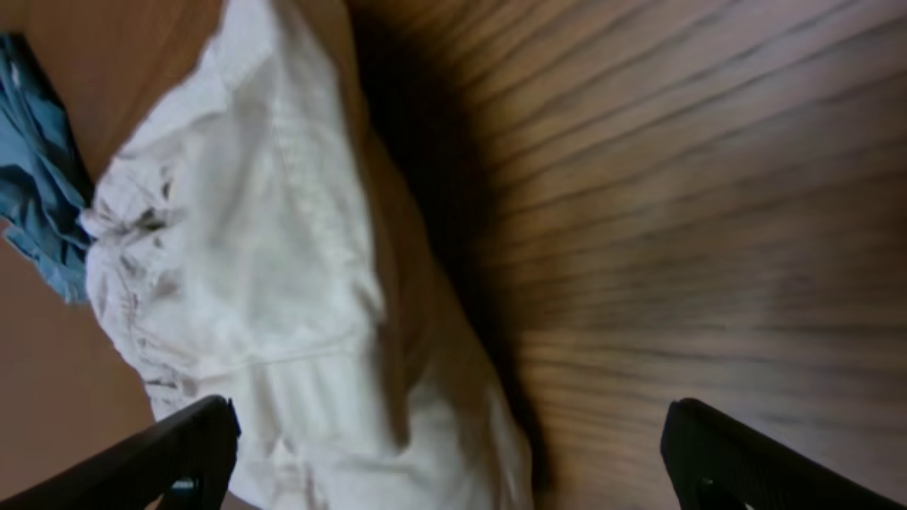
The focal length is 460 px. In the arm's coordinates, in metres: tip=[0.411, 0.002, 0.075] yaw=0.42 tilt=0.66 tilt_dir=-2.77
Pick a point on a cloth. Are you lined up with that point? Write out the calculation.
Cloth: pixel (275, 303)
Going straight down, the gripper lands at: (601, 279)
Gap right in the image: about -0.079 m
Gap up in the image: about -0.004 m
Image right, in the arm's axes = (cos(yaw), sin(yaw)) = (cos(0.42), sin(0.42)) = (0.913, 0.408)
Image up, in the arm's axes = (-sin(yaw), cos(yaw)) = (-0.408, 0.913)
Move = gap right * image right + gap up * image up = -0.079 * (0.913, 0.408) + (-0.004) * (-0.408, 0.913) = (-0.070, -0.036) m
New position = tip + move = (0.411, 0.002) + (-0.070, -0.036) = (0.341, -0.034) m
Distance to move = sqrt((-0.070)^2 + (-0.036)^2) = 0.079 m
Lined up (within 0.02 m)? 0.079 >= 0.02, so no
